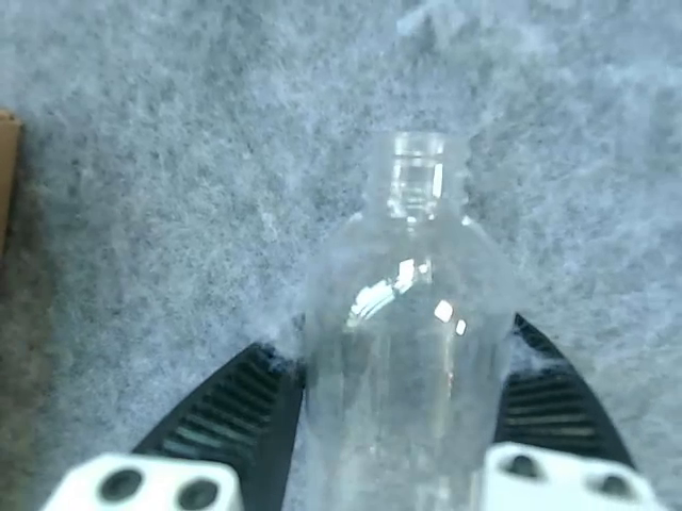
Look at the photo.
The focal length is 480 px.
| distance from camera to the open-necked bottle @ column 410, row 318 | 10.3 cm. |
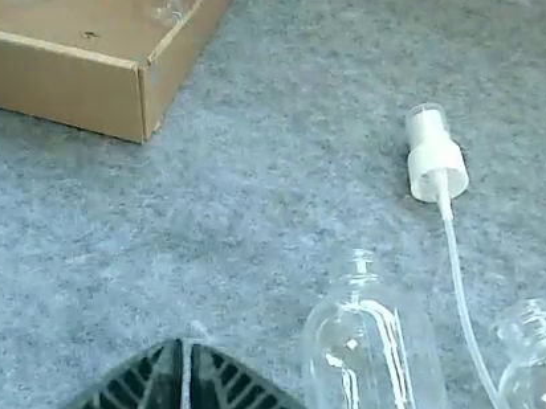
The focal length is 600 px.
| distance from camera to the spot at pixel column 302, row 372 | 20.2 cm. |
